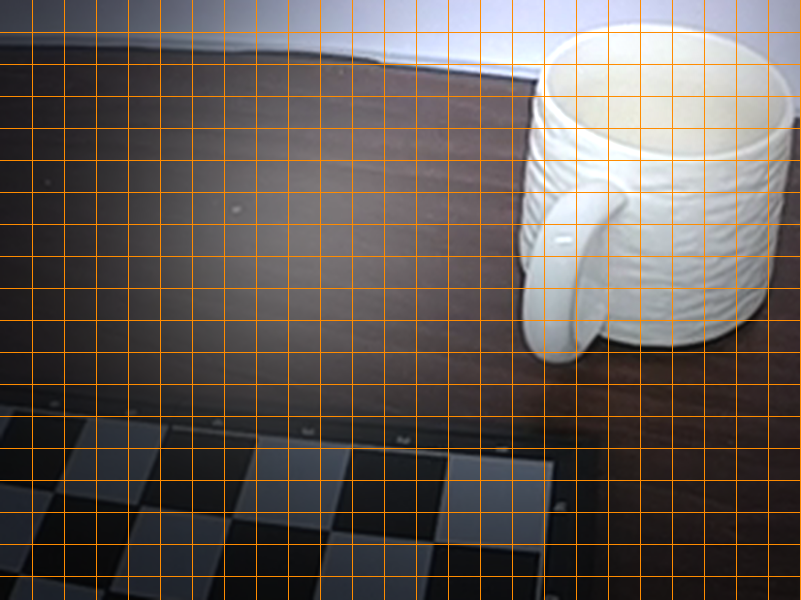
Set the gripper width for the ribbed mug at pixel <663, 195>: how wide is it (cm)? 9
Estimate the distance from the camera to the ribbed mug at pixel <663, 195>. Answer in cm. 29
